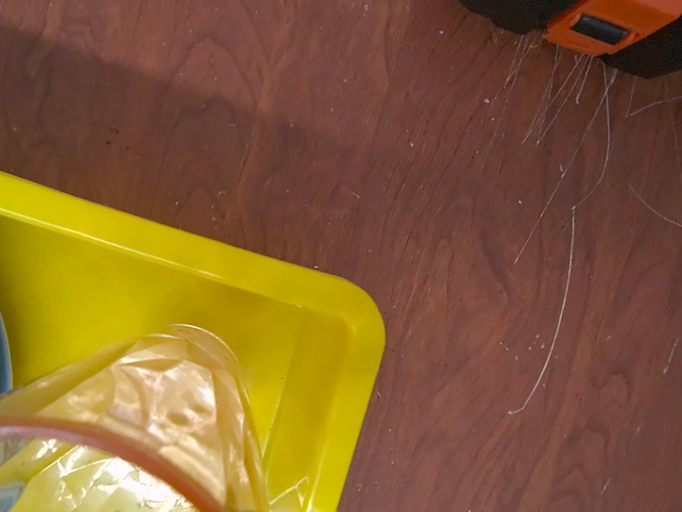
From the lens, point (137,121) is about 9 inches away.
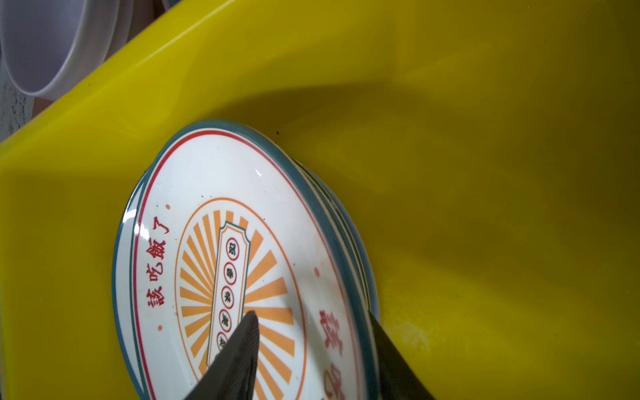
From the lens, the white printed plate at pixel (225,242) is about 5 inches away.
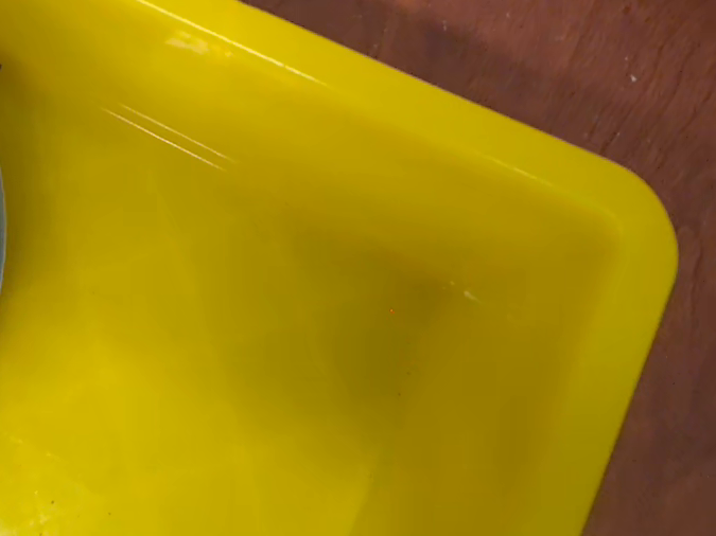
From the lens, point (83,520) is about 9 inches away.
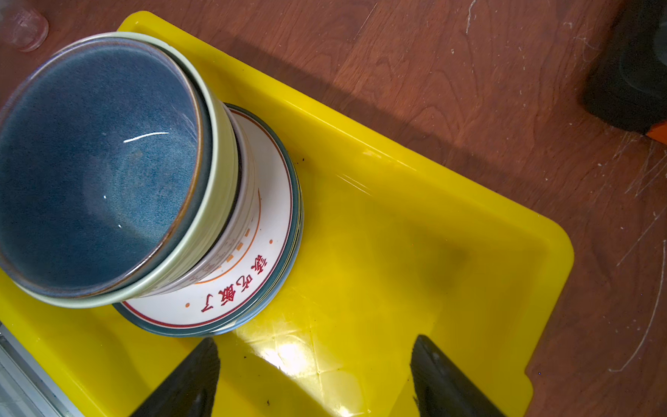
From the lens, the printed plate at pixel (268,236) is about 9 inches away.
